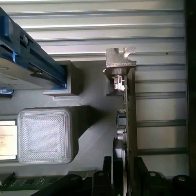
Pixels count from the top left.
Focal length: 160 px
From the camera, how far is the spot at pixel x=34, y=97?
Approximately 22.5 cm.

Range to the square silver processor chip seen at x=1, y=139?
20.8 cm.

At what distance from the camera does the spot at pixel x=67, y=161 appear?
Roughly 8.0 cm from the viewpoint.

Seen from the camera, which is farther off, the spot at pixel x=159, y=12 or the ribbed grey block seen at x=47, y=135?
The spot at pixel x=159, y=12 is the more distant one.

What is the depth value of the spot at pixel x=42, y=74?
I'd estimate 13.6 cm.

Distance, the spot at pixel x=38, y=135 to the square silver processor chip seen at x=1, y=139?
I'd say 16.0 cm.

